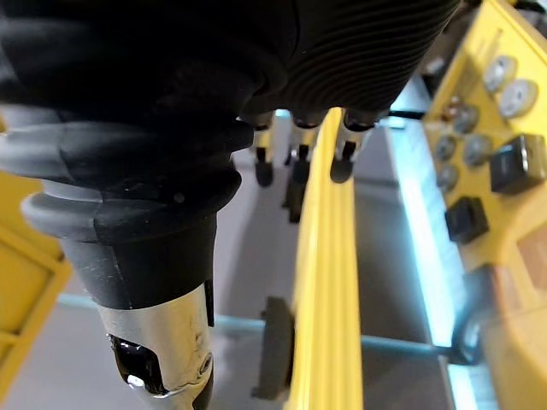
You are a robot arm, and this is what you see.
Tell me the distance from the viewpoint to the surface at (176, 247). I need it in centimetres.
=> 6.4 cm or so.
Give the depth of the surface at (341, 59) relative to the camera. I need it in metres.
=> Somewhere near 0.071 m.
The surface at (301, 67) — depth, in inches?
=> It's 2.8 in away.
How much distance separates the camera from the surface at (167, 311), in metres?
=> Maybe 0.072 m.
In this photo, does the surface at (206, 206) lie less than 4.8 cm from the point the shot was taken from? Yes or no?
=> No
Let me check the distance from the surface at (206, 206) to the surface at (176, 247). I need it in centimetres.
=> About 1.3 cm.
